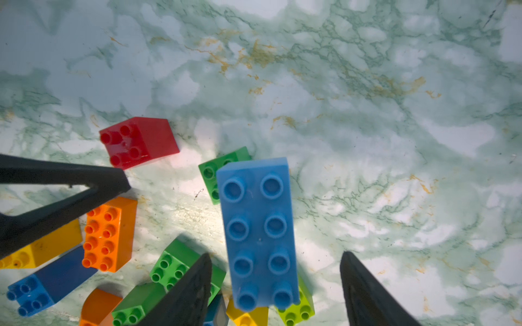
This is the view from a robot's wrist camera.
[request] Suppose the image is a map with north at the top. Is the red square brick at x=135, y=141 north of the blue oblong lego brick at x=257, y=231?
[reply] yes
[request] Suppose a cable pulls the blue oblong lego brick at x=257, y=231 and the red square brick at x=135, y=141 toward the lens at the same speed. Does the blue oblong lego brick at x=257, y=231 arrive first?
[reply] yes
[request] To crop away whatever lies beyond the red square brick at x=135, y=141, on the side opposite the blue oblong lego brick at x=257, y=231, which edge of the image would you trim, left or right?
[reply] left
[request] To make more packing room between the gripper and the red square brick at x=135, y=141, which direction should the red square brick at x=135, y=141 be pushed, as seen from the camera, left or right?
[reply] left
